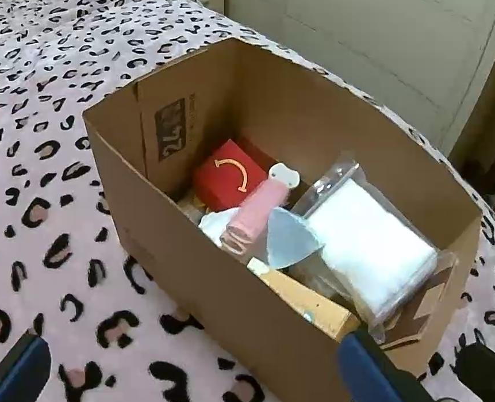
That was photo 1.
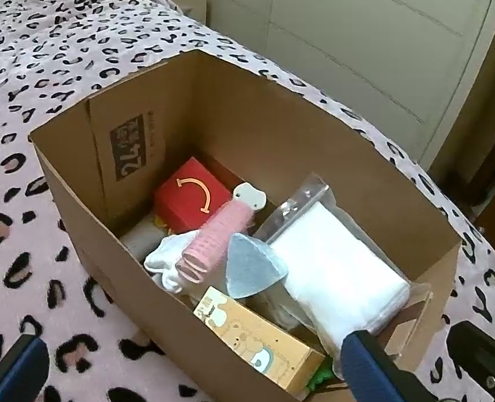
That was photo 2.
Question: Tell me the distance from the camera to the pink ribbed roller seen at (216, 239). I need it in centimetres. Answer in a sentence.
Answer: I'd say 22.8 cm.

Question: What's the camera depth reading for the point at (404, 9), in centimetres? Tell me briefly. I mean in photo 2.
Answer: Roughly 83.2 cm from the viewpoint.

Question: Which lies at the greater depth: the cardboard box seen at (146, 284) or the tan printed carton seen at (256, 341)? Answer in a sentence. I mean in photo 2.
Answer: The tan printed carton is the more distant one.

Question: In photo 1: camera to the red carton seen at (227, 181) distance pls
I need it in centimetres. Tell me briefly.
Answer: Somewhere near 30.4 cm.

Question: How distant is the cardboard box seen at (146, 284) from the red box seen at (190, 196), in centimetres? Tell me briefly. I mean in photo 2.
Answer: Straight line: 13.6 cm.

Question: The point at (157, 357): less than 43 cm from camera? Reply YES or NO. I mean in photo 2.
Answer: YES.

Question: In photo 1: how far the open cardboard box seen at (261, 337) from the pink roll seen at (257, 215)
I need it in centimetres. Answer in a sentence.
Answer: They're about 8.3 cm apart.

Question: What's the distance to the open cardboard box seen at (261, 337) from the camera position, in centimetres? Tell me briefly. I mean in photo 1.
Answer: 19.6 cm.

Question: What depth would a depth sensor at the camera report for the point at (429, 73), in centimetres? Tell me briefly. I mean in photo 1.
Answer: Depth: 91.1 cm.

